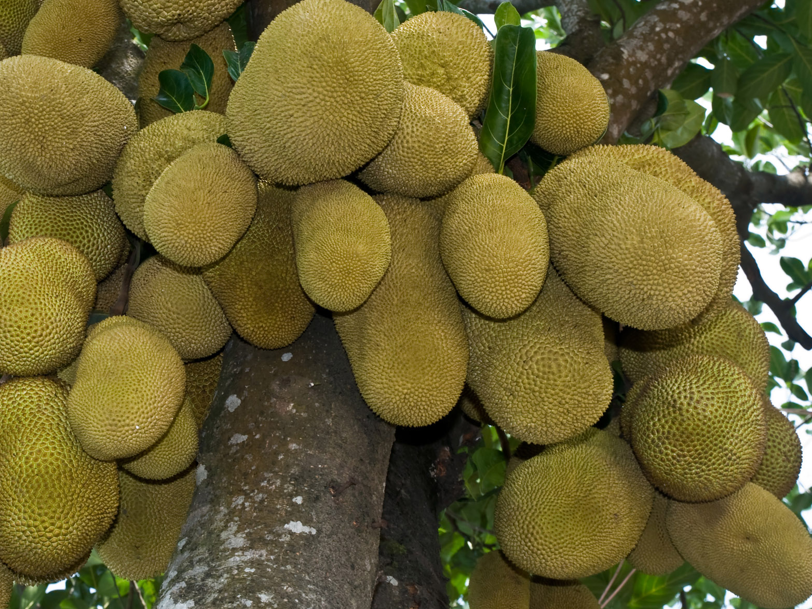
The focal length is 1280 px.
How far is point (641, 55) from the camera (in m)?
2.205
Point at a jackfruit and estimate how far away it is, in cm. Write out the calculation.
Location: (409, 325)
Edge pixels: (406, 424), (409, 200)
Span in the image = sqrt((409 - 406)^2 + (424 - 200)^2) = 224 px
True span: about 27.7 cm
Depth = focal length * true span / span in the image = 1280 * 27.7 / 224 = 158.3 cm
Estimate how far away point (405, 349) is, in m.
1.554
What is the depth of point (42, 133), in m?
1.609
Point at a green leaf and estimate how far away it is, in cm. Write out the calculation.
Location: (510, 95)
Edge pixels: (500, 173), (519, 27)
Span in the image = sqrt((519 - 500)^2 + (173 - 27)^2) = 147 px
True span: about 19.5 cm
Depth = focal length * true span / span in the image = 1280 * 19.5 / 147 = 169.8 cm
